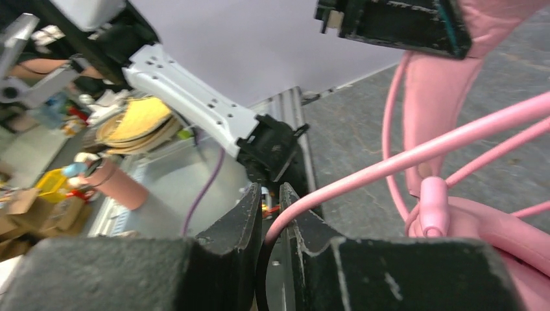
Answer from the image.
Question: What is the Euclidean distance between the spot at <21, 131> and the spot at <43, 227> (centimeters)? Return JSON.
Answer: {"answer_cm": 378.9}

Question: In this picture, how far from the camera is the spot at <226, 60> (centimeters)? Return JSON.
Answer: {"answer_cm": 65.7}

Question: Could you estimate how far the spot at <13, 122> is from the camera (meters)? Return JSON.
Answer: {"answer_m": 4.778}

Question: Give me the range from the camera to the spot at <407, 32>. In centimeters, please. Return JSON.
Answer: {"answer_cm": 17.5}

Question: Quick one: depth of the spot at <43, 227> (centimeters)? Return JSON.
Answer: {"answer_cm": 216.4}

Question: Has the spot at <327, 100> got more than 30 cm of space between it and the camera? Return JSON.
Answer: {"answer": true}

